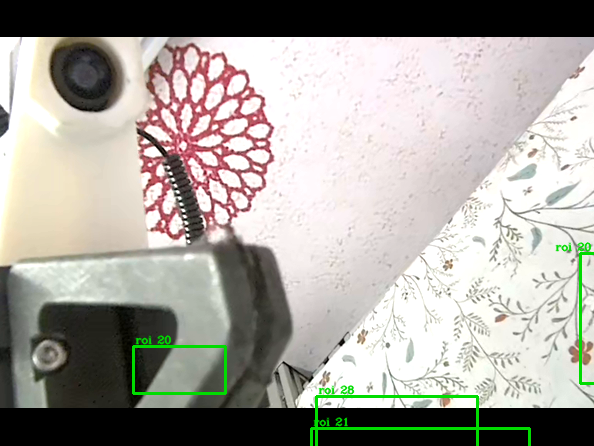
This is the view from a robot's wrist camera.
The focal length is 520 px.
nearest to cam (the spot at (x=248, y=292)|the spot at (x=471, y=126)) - The spot at (x=248, y=292).
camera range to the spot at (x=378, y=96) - 61.3 cm.
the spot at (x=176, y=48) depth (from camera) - 55.3 cm.
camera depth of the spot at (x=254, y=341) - 8.2 cm.
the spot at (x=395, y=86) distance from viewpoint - 61.3 cm.
